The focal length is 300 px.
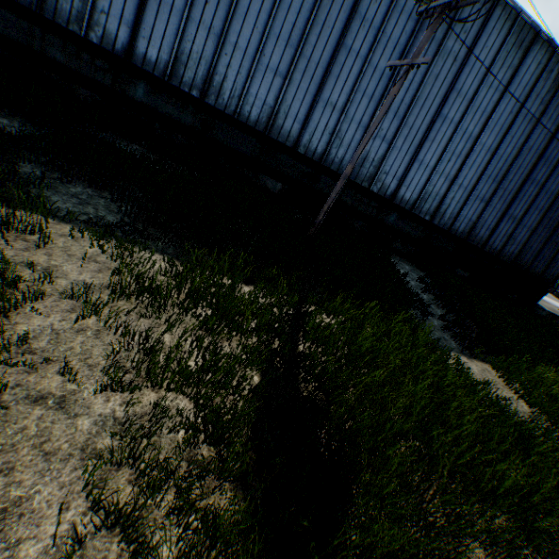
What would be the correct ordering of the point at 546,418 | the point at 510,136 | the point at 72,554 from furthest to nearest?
1. the point at 510,136
2. the point at 546,418
3. the point at 72,554

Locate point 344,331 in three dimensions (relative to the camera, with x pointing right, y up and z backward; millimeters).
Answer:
(1345, -1084, -6287)

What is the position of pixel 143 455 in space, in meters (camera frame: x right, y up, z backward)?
(-1.28, -1.66, -2.82)

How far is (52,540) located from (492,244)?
22.1 meters

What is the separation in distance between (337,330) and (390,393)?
1.62 metres

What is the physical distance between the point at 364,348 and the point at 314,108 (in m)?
11.5

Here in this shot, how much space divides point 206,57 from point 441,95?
10.9 meters

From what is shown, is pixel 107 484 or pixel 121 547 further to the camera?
pixel 107 484

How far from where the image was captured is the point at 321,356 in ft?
17.8

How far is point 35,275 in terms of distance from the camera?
4159mm

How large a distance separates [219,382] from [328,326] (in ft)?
9.16

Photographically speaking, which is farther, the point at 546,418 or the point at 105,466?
the point at 546,418

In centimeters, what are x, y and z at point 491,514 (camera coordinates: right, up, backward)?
(295, -328, -424)

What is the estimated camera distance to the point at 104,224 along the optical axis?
5.92 metres

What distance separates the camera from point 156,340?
3.85 m

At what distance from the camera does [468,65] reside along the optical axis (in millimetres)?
14242

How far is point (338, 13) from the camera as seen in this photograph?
12250 millimetres

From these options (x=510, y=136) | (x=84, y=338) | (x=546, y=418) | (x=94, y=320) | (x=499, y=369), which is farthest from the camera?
(x=510, y=136)

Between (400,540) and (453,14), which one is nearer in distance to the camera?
(400,540)

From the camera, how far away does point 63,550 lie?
2079 millimetres

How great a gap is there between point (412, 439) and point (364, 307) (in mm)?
3432

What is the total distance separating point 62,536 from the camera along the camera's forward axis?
7.58ft

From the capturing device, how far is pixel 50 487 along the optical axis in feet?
8.20
